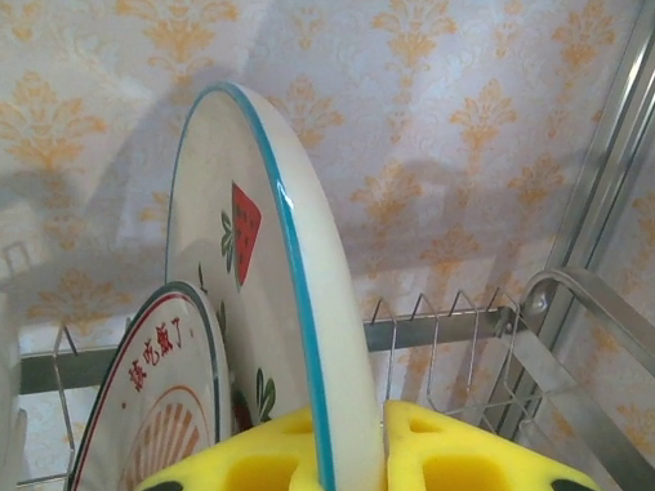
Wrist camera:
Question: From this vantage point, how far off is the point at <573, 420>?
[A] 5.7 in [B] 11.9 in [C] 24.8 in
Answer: B

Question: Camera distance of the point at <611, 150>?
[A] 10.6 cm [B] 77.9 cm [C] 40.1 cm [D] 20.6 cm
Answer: C

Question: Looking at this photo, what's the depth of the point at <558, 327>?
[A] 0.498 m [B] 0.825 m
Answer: A

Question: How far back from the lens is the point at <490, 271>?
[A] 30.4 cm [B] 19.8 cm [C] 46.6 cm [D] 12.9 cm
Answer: C

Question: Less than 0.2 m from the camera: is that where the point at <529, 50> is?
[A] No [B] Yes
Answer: A

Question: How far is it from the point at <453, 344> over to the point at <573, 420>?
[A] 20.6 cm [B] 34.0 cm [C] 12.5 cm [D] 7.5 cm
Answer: A

